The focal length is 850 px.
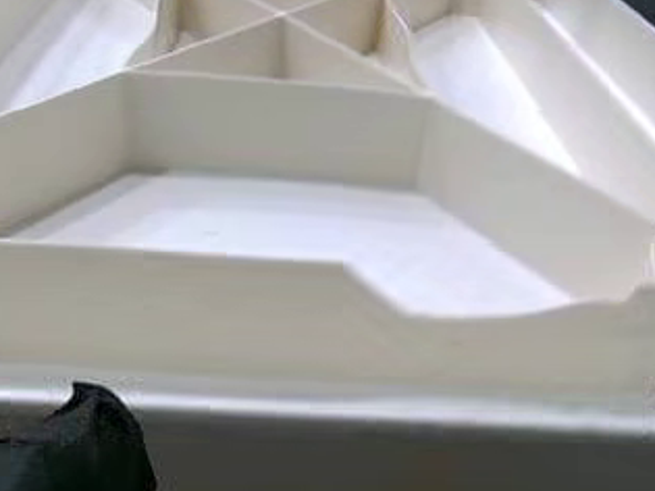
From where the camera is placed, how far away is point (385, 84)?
0.930 feet

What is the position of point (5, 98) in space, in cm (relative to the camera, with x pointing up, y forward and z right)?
(4.8, 29.4, -10.8)

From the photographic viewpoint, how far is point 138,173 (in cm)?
25.9

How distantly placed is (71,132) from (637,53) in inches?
8.64

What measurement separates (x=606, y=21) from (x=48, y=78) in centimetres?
23.2

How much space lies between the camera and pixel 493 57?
0.399 meters

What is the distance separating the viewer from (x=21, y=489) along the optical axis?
0.231 feet

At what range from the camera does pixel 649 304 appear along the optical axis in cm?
17.0

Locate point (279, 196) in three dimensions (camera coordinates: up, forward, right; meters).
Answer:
(0.014, 0.257, -0.014)

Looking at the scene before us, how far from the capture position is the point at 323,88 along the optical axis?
0.254 meters

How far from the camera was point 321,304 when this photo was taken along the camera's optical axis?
0.164 metres

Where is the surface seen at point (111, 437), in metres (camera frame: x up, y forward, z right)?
(-0.021, 0.089, -0.023)

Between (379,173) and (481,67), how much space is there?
0.142m

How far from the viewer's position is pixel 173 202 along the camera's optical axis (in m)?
0.247

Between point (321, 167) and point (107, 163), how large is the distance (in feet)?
0.208

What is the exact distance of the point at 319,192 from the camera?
0.856 ft
